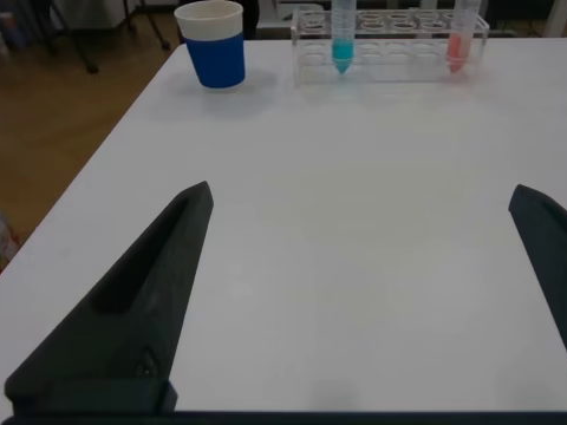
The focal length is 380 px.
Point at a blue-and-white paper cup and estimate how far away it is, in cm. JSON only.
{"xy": [213, 59], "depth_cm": 44.8}
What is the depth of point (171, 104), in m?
0.462
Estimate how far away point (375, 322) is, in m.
0.251
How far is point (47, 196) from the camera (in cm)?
142.4
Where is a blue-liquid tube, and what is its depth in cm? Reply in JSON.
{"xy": [346, 36], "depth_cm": 45.9}
